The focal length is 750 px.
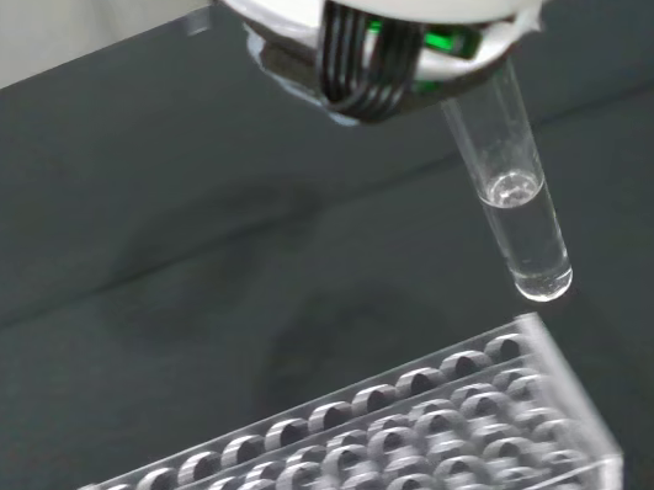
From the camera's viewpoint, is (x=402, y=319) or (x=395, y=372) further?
(x=402, y=319)

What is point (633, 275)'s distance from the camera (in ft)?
1.534

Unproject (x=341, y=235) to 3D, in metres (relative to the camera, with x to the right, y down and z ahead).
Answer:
(0.011, -0.007, 0.547)

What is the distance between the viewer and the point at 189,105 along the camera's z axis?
69.3 centimetres

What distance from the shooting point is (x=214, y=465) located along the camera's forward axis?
40.3cm

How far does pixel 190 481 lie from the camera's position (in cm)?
40.3

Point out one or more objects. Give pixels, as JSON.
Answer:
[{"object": "test tube", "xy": [514, 195]}]

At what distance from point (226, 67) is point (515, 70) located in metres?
0.271

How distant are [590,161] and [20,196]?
0.481 meters

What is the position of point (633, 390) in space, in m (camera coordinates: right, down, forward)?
(0.169, 0.081, 0.423)

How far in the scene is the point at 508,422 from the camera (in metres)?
0.420

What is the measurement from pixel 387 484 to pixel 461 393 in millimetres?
67

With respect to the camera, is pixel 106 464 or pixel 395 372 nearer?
pixel 395 372

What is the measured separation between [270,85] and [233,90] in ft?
0.120

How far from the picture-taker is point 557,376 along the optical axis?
403mm

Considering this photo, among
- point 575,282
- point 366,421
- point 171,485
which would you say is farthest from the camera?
point 575,282

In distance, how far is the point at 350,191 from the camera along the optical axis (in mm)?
572

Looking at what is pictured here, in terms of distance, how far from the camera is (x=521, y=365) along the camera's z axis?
0.442 metres
